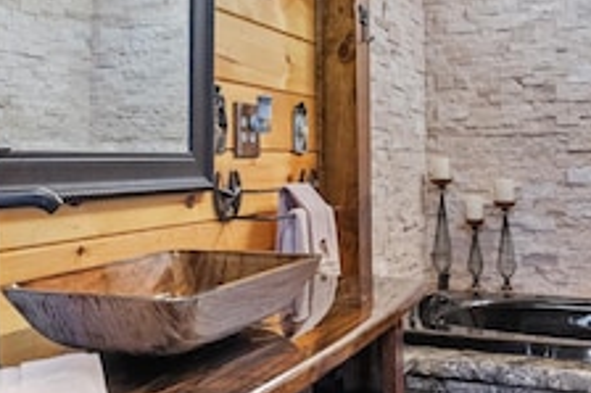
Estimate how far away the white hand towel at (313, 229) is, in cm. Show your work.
Edge pixels: (285, 184), (339, 276)
Real size ~ 29.5 cm
Apparent size = sqrt((339 - 285)**2 + (276 - 184)**2) = 107 px
Focal length ~ 770 px
Depth = focal length * real size / apparent size = 770 * 29.5 / 107 = 212.3 cm
